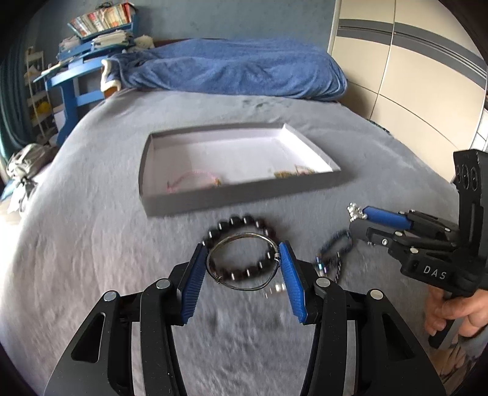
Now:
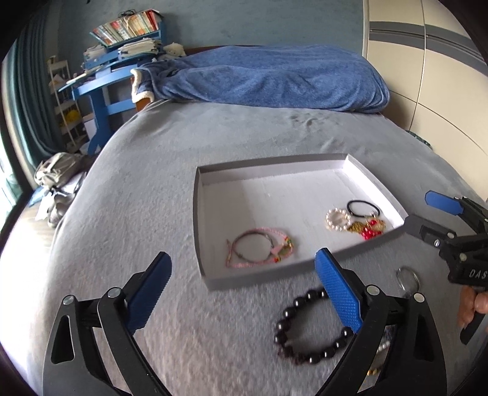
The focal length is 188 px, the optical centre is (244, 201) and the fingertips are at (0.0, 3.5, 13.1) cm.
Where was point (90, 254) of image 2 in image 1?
[58, 204]
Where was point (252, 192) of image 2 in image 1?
[194, 151]
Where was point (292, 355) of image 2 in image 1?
[213, 268]
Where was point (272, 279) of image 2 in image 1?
[201, 209]
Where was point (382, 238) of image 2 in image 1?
[307, 177]
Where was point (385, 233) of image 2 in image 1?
[310, 174]
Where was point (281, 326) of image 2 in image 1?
[205, 244]
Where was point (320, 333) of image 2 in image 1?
[243, 254]
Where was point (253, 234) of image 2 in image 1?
[189, 176]
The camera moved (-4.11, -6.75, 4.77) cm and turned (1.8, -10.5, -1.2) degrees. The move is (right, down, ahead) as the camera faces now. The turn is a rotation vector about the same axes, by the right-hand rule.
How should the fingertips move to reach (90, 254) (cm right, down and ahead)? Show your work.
Match in image 1: (58, 204)
Lens distortion: too large to triangulate
Depth ≈ 18.7 cm
Right of the camera ≈ -21.3 cm
Down from the camera ≈ 7.4 cm
From the fingertips = (right, down, depth) − fingertips = (-21.3, 7.4, 18.7) − (0.0, 3.5, 13.1) = (-21.3, 3.9, 5.6) cm
If I closed now, would that point be between the fingertips? no
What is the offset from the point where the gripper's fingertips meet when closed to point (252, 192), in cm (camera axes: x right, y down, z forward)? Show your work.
Match in image 1: (194, 151)
Lens distortion: too large to triangulate
Depth ≈ 29.6 cm
Right of the camera = (x − centre x) × depth / focal length = (252 − 244) × 29.6 / 188 = 1.3 cm
Down from the camera = (y − centre y) × depth / focal length = (192 − 201) × 29.6 / 188 = -1.4 cm
From the fingertips = (right, down, depth) − fingertips = (1.3, -1.4, 29.6) − (0.0, 3.5, 13.1) = (1.3, -4.9, 16.5) cm
If I closed now, would that point be between the fingertips? no
